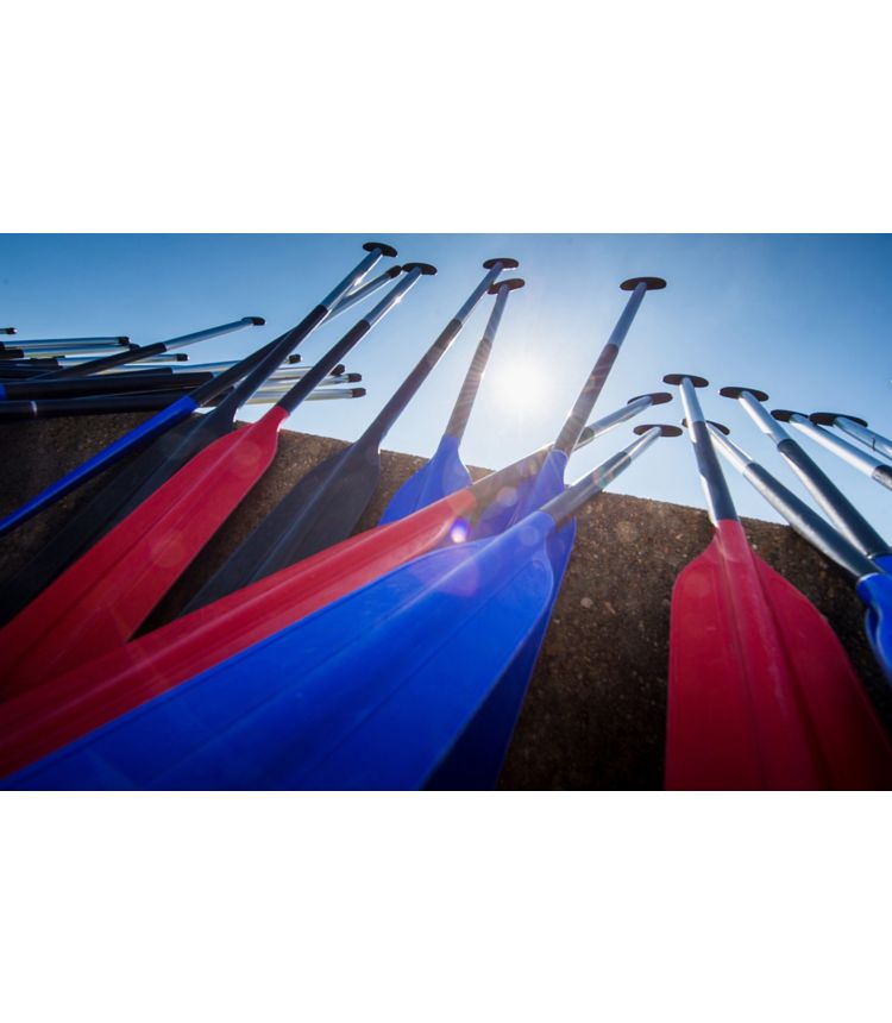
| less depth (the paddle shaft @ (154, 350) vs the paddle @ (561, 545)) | The paddle. |
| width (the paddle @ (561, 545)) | 0.2 m. |
